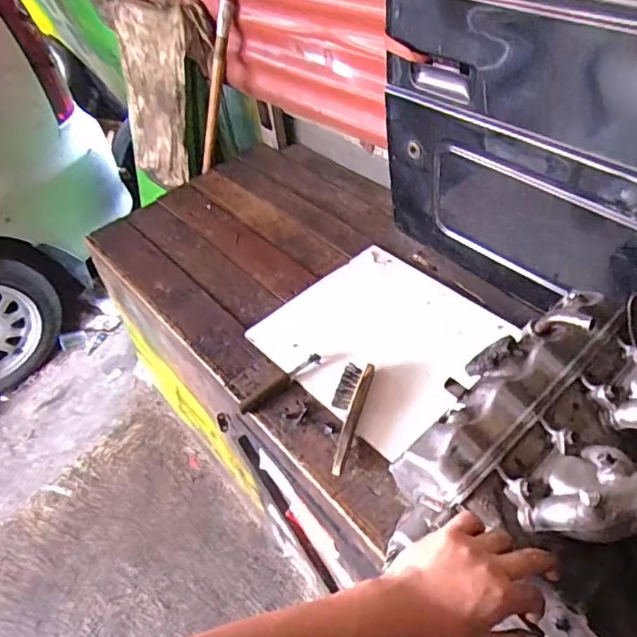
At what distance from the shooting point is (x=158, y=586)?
4.615 feet

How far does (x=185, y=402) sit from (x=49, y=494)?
466 millimetres

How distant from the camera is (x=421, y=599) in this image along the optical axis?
1.404ft

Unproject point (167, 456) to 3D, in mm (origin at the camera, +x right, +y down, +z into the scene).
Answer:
(-446, 406, 1658)

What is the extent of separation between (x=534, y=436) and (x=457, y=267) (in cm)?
63.3

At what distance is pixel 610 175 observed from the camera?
80.4cm

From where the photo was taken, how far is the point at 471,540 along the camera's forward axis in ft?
1.528

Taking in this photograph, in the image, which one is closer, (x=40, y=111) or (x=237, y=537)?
(x=237, y=537)

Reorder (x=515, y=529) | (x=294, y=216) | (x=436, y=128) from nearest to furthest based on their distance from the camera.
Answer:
(x=515, y=529)
(x=436, y=128)
(x=294, y=216)

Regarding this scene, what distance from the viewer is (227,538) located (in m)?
1.480

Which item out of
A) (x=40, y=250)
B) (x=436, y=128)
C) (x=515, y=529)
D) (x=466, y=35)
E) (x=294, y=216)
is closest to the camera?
(x=515, y=529)

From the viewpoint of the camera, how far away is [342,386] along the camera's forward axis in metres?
0.954

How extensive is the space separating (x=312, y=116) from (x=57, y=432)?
4.442 feet

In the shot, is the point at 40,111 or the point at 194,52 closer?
the point at 194,52

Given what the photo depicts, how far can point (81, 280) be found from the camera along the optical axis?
2.081 metres

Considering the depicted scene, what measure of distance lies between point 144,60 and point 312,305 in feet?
3.153

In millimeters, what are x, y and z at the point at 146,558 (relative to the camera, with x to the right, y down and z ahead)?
(-448, 626, 1469)

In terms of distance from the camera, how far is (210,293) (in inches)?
46.31

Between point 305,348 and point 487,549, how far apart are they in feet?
2.037

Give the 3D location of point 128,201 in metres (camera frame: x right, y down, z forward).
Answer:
(-0.715, -0.439, 2.113)

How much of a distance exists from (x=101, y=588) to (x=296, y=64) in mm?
1345

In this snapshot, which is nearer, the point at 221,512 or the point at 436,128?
the point at 436,128

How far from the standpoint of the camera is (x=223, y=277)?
3.963 feet
